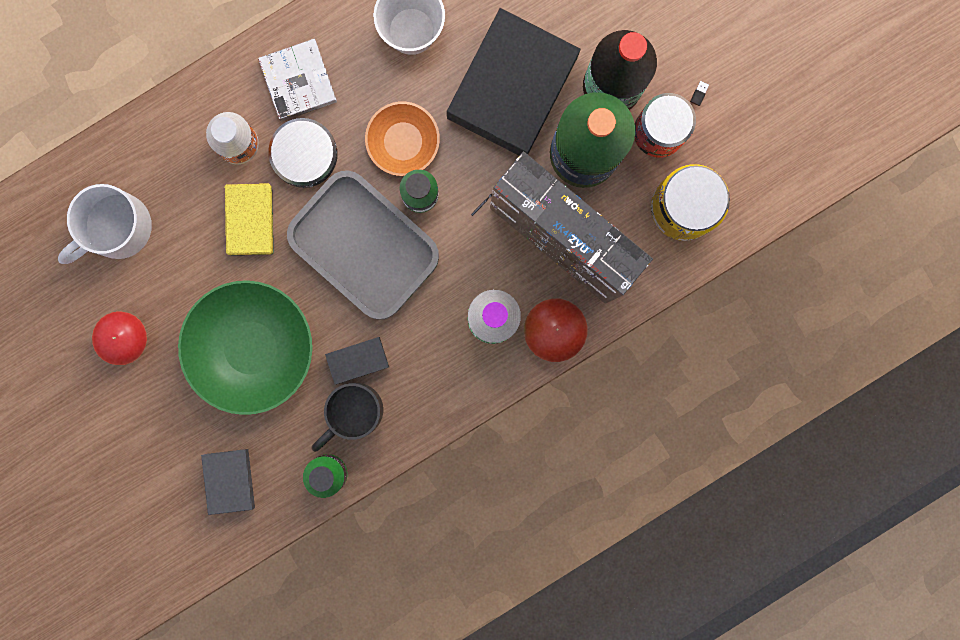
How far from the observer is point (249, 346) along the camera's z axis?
2426 millimetres

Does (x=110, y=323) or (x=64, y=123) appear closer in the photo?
(x=110, y=323)

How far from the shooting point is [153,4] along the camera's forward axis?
3.19m

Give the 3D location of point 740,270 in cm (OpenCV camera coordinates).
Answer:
(43.2, -8.2, 318.5)

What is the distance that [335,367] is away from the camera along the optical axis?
239.9 centimetres

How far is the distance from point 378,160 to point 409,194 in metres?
0.12

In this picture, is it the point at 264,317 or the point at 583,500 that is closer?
the point at 264,317

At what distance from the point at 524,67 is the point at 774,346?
0.99m

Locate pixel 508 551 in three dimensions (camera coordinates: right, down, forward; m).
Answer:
(0.047, 0.382, 3.170)

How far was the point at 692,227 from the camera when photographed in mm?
2307

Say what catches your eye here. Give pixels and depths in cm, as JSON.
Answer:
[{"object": "bottle", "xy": [591, 139], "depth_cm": 216.0}, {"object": "can", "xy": [664, 125], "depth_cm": 232.0}]

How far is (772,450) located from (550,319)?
2.849 ft

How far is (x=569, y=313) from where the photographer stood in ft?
7.77

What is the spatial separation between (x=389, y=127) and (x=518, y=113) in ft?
0.58

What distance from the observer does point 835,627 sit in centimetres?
317.1

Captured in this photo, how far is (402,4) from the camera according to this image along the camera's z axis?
241.5 centimetres

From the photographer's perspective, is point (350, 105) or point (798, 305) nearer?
point (350, 105)

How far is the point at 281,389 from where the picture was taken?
240.2 centimetres
